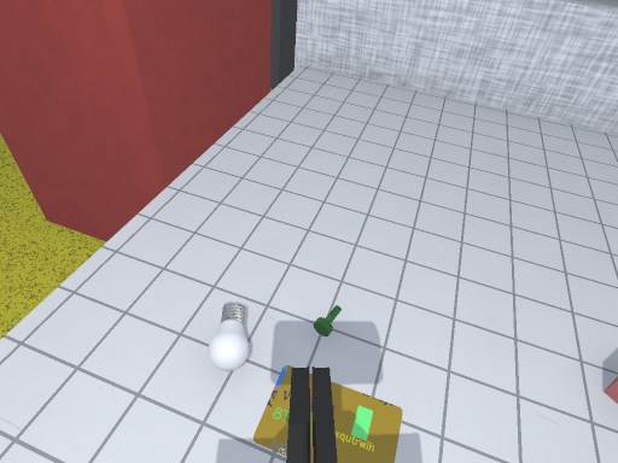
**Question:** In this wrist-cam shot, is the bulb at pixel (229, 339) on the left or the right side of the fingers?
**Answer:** left

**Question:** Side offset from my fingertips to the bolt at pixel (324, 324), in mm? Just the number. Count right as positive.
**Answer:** +11

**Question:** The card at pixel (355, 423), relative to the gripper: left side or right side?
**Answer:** right

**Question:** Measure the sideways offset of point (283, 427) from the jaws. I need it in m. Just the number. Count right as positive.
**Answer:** -0.017

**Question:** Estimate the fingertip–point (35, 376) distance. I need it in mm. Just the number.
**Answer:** 215

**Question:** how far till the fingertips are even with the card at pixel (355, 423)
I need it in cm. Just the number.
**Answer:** 7.5

